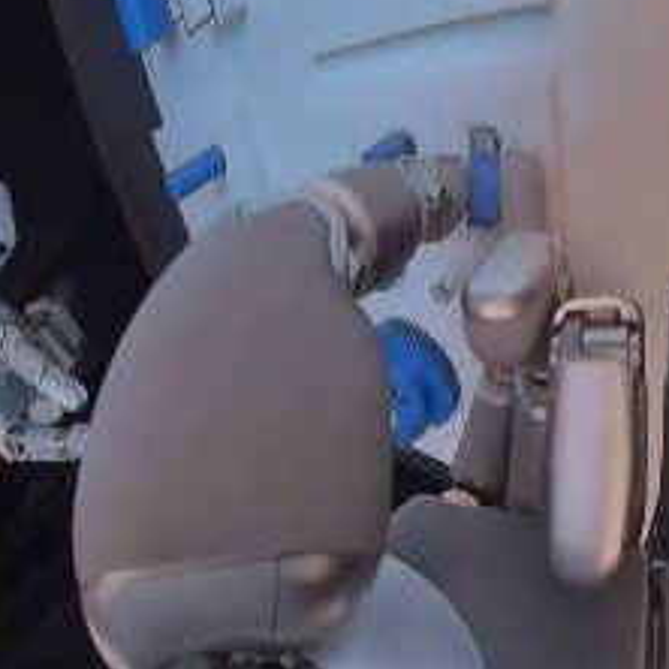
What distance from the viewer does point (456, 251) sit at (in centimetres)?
15.1

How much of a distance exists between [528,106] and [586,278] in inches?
2.03

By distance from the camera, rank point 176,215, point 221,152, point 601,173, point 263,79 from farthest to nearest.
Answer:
1. point 176,215
2. point 221,152
3. point 263,79
4. point 601,173

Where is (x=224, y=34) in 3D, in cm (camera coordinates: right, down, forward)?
(-6.5, -12.4, 19.2)

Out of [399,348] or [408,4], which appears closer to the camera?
[408,4]

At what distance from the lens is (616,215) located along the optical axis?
0.10 meters

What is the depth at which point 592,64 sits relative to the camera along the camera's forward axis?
0.283 feet

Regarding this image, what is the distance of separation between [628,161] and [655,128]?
1.2 cm

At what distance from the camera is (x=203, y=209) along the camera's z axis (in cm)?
28.1

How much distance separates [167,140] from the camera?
0.28m

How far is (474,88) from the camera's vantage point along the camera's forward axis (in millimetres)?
114

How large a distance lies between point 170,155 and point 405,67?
0.735 feet

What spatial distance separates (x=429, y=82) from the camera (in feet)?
0.41

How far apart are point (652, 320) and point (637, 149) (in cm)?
4.9

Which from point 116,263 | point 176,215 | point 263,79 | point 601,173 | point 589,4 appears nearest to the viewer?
point 589,4

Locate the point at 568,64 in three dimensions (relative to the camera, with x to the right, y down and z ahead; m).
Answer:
(0.065, -0.061, 0.091)

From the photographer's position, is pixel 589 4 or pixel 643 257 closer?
pixel 589 4

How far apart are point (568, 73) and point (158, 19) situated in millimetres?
231

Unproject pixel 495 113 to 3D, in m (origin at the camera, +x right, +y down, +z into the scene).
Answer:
(0.049, -0.056, 0.112)

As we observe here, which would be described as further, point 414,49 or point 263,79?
point 263,79

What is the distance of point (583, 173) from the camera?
0.10 meters

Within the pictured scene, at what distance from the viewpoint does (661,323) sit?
0.11m

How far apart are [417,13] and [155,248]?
0.43 meters
